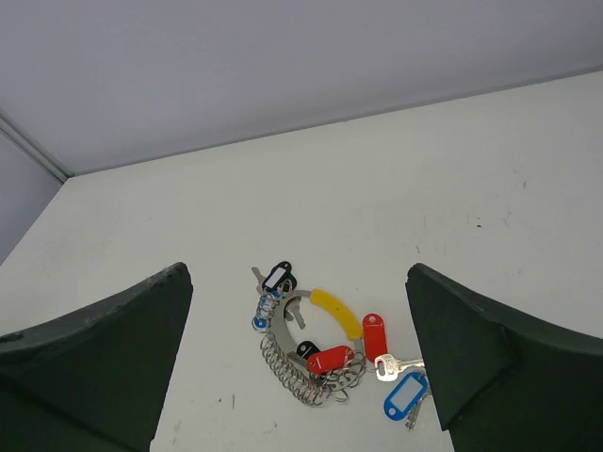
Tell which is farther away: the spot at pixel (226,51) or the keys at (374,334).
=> The spot at pixel (226,51).
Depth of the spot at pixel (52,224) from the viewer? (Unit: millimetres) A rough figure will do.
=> 764 mm.
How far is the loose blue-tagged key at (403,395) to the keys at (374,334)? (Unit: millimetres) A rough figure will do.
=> 62 mm.
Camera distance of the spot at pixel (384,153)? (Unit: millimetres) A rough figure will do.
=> 547 mm.
